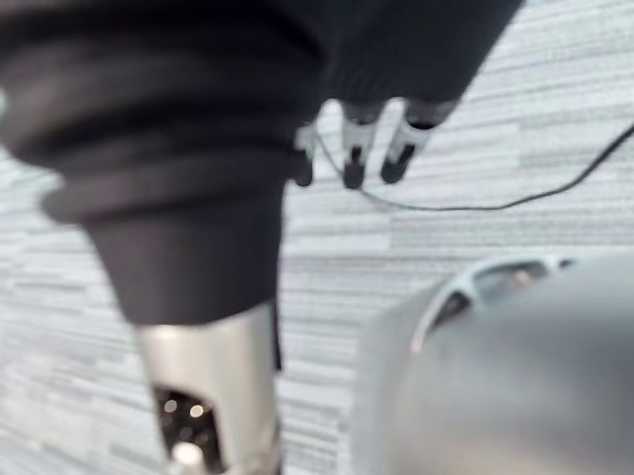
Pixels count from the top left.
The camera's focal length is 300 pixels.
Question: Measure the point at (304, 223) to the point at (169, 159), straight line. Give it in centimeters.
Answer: My estimate is 64.9 centimeters.

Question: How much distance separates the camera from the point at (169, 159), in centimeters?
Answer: Roughly 4.3 centimeters.

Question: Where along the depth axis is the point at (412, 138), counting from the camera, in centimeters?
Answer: 15.2 centimeters or so.

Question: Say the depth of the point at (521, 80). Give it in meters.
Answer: Looks like 0.547 meters.

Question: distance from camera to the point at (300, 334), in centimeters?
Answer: Estimated at 64.6 centimeters.

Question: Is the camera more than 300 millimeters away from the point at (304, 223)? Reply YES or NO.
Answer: YES

